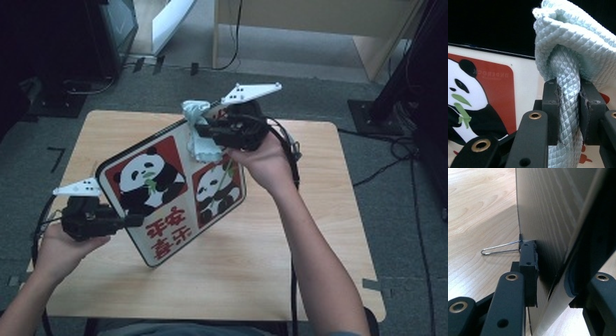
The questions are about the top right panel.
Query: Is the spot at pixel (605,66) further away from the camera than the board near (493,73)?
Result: no
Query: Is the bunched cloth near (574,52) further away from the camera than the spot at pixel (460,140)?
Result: no
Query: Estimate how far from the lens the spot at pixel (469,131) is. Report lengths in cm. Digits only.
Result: 21.0
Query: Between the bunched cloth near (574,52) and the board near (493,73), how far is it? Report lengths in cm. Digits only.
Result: 8.9
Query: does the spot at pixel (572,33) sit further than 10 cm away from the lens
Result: no
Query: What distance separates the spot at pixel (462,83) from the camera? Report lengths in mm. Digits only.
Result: 172
